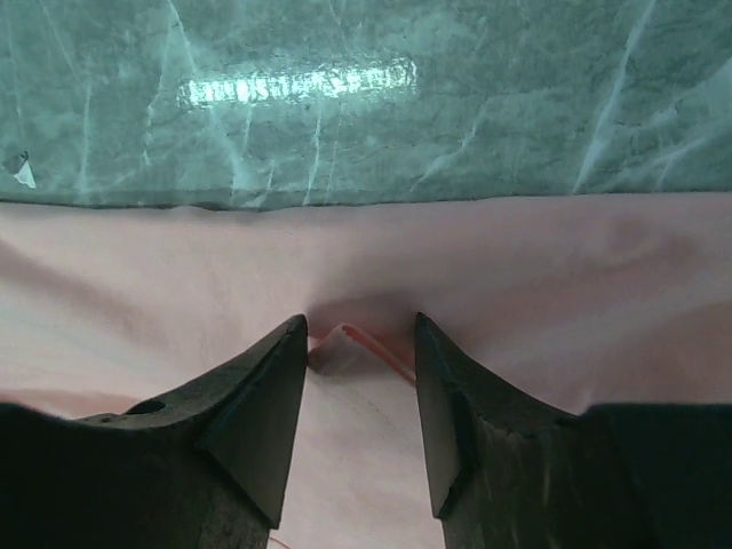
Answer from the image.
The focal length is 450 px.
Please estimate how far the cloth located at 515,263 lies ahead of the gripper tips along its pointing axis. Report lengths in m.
0.008 metres.
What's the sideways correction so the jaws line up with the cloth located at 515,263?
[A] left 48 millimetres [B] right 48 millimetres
B
